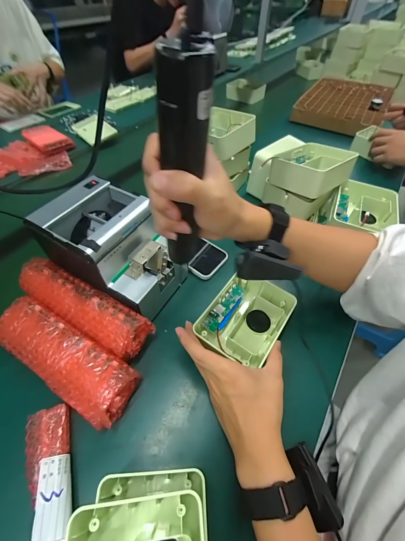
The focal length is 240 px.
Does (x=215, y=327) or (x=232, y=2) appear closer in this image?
(x=215, y=327)

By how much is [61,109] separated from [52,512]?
3.950 feet

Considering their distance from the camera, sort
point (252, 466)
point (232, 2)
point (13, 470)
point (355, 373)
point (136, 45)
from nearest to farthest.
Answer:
point (252, 466), point (13, 470), point (355, 373), point (136, 45), point (232, 2)

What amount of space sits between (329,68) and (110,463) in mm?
1528

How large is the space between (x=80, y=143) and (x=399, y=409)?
95.2 centimetres

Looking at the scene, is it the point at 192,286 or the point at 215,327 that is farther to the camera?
the point at 192,286

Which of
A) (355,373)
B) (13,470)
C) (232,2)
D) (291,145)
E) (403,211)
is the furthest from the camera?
(232,2)

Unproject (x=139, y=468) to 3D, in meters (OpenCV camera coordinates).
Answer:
(-0.074, 0.230, 0.282)

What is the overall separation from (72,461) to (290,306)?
34.7cm

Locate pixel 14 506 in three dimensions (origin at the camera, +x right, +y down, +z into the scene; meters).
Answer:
(-0.214, 0.268, 0.275)

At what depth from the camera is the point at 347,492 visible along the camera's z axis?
0.883ft

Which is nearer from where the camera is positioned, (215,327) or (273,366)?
(273,366)

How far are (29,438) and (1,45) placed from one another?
132.7 cm

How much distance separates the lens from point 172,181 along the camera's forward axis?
0.593 feet

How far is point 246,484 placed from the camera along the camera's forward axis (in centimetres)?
24.6

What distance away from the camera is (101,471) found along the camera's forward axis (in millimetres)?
278

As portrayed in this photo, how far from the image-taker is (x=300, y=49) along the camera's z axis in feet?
4.820

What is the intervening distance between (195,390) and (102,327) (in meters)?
0.153

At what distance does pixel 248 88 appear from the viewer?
1051 mm

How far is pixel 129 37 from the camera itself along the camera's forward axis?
1.176 m

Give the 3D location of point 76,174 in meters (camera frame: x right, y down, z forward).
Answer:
(-0.374, -0.284, 0.719)

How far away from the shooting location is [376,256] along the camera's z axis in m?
0.299

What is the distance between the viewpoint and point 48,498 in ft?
0.814
